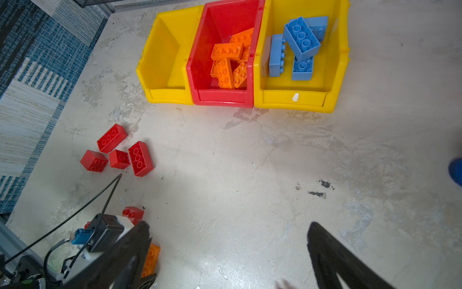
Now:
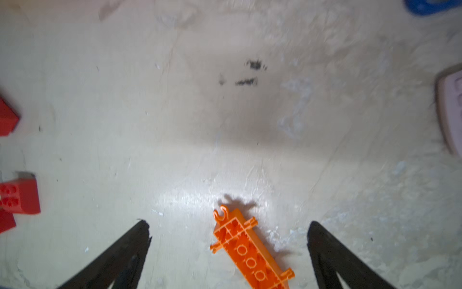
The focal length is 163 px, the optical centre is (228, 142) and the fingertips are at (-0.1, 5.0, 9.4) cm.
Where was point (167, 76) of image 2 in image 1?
[258, 172]
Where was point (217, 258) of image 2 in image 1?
out of view
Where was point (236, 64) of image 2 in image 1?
[311, 179]
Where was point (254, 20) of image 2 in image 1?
[327, 155]
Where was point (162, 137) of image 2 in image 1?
[244, 213]
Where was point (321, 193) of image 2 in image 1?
out of view
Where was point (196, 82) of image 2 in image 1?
[278, 182]
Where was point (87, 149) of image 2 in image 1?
[187, 202]
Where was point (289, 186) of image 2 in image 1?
out of view
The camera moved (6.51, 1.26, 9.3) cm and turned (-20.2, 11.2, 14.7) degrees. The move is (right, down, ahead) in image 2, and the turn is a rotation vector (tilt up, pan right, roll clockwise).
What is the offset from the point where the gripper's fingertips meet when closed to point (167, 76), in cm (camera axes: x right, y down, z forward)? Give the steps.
Same point in image 1: (258, 172)
Lens distortion: small
Without the rotation = (258, 172) rotated by (20.2, -11.2, -14.7) degrees = (225, 110)
Shift in x = 225 - 167 = 58 px
Pixels from centre = 225 - 228 = -3 px
Depth = (focal length × move right - pixels from centre × move ahead) / shift = (163 × 6.51 - (-3) × 9.3) / 58 = (1061.13 - (-27.9)) / 58 = 1089.03 / 58 = 18.8 cm
Right of the camera ≈ -7.0 cm
Down from the camera ≈ -7.1 cm
From the fingertips = (right, down, depth) - fingertips = (-7.0, -7.1, 18.8) - (-0.1, 5.0, 9.4) = (-6.9, -12.1, 9.4) cm
If I closed now, would that point be between the fingertips? no
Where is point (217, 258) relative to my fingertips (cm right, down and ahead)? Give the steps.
Same point in image 1: out of view, so can't triangulate
Depth ≈ 20.2 cm
Right of the camera ≈ -1.4 cm
Down from the camera ≈ 13.5 cm
From the fingertips = (right, down, depth) - fingertips = (-1.4, 13.5, 20.2) - (-0.1, 5.0, 9.4) = (-1.3, 8.5, 10.8) cm
If I closed now, would that point be between the fingertips? no
